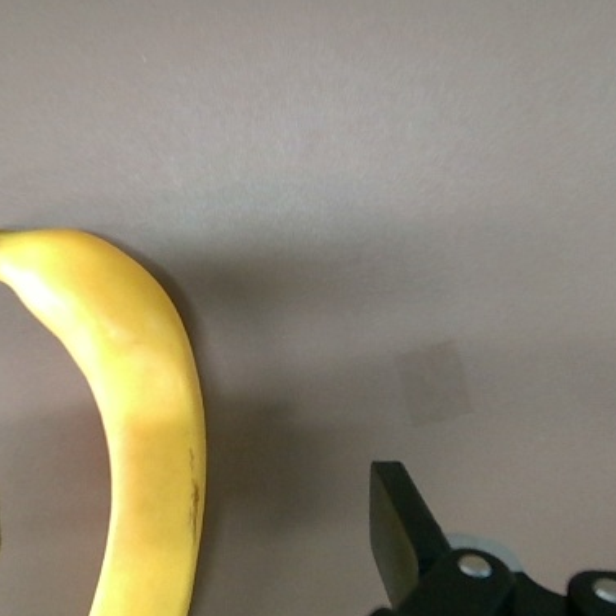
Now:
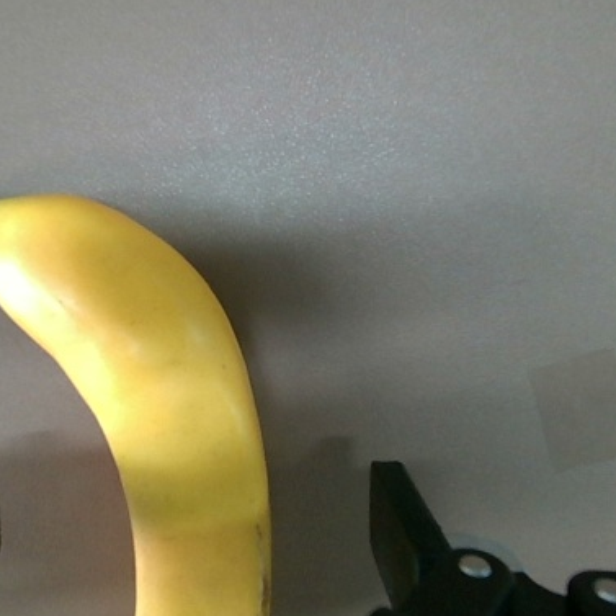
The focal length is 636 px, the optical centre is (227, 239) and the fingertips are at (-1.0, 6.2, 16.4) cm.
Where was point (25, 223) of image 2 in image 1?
[43, 249]
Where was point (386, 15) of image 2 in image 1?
[295, 105]
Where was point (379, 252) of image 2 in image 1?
[289, 269]
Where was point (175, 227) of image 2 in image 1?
[146, 250]
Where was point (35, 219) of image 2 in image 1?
[50, 247]
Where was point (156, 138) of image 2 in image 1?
[133, 188]
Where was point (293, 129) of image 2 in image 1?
[229, 183]
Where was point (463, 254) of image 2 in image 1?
[349, 272]
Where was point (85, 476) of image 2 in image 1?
[80, 425]
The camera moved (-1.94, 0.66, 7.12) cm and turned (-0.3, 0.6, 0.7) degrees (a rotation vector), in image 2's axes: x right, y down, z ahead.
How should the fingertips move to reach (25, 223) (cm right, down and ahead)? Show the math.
Same point in image 1: (43, 249)
Lens distortion: small
Corrected for the turn = (43, 249) rotated by (0.3, -0.6, -0.7) degrees = (36, 248)
Shift in y = 248 − 223 = 25 px
Pixels from centre = 248 − 239 = 9 px
Depth = (focal length × move down − pixels from centre × move ahead) ÷ shift = (636 × 0.66 − 9 × 7.12) ÷ 25 = (419.76 − 64.08) ÷ 25 = 355.68 ÷ 25 = 14.2 cm
Right of the camera = (x − centre x) × depth ÷ focal length = (25 − 227) × 14.2 ÷ 636 = -4.5 cm
Down from the camera = (y − centre y) × depth ÷ focal length = (223 − 239) × 14.2 ÷ 636 = -0.4 cm
From the fingertips = (right, down, depth) − fingertips = (-4.5, -0.4, 14.2) − (-1.0, 6.2, 16.4) = (-3.5, -6.6, -2.2) cm
Between the fingers? no
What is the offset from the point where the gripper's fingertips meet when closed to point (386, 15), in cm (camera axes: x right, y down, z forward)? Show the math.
Same point in image 1: (295, 105)
Lens distortion: small
Corrected for the turn = (295, 105) rotated by (0.3, -0.6, -0.7) degrees = (287, 101)
Shift in x = 287 − 386 = -99 px
Pixels from centre = 287 − 227 = 60 px
Depth = (focal length × move right − pixels from centre × move ahead) ÷ shift = (636 × (-1.94) − 60 × 7.12) ÷ (-99) = (-1233.84 − 427.2) ÷ (-99) = -1661.04 ÷ (-99) = 16.8 cm
Right of the camera = (x − centre x) × depth ÷ focal length = (386 − 227) × 16.8 ÷ 636 = 4.2 cm
Down from the camera = (y − centre y) × depth ÷ focal length = (15 − 239) × 16.8 ÷ 636 = -5.9 cm
From the fingertips = (right, down, depth) − fingertips = (4.2, -5.9, 16.8) − (-1.0, 6.2, 16.4) = (5.2, -12.1, 0.4) cm
Between the fingers? no
